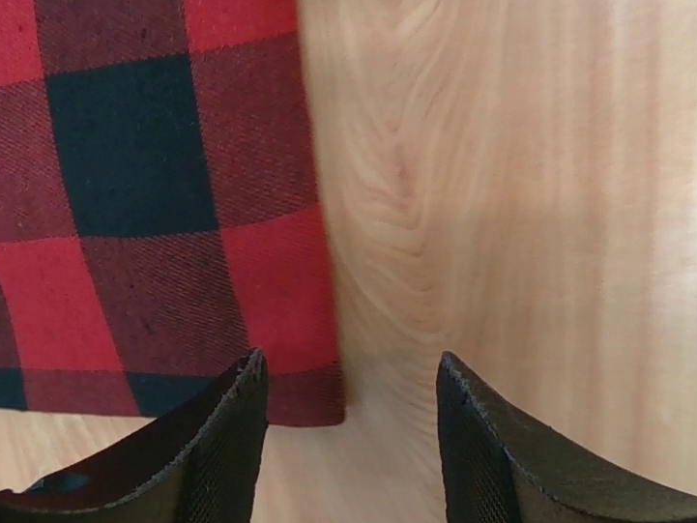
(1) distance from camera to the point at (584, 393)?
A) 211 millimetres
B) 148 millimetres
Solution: B
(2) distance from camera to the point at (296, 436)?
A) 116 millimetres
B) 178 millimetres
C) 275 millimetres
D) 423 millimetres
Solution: B
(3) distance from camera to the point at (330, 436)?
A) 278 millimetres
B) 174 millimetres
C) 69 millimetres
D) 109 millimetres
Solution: B
